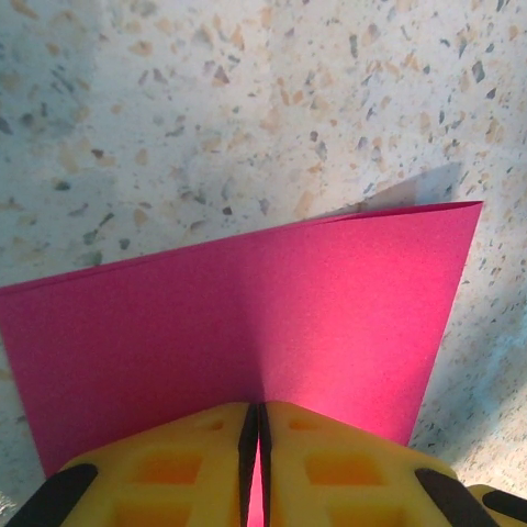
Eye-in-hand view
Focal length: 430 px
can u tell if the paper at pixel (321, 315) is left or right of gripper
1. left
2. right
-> 2. right
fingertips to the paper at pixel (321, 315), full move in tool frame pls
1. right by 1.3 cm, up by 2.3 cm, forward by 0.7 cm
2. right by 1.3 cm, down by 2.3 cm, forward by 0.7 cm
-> 1. right by 1.3 cm, up by 2.3 cm, forward by 0.7 cm
